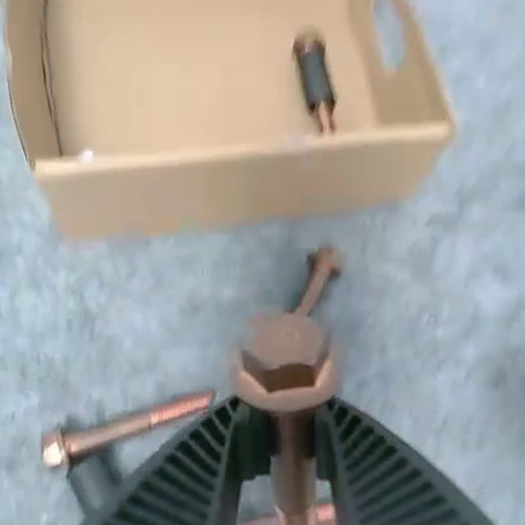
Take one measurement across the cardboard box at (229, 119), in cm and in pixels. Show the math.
Physical size ≈ 19.6 cm
Edge pixels: (14, 119), (452, 119)
Size in pixels = 452 - 14 = 438 px
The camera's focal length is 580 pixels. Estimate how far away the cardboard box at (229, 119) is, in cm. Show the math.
Distance = focal length × physical size / size in pixels = 580 × 19.6 / 438 = 26.0 cm
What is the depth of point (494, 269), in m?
0.337
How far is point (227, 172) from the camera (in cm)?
25.9
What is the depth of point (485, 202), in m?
0.351
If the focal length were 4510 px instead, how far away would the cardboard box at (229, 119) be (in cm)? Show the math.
Distance = focal length × physical size / size in pixels = 4510 × 19.6 / 438 = 201.8 cm
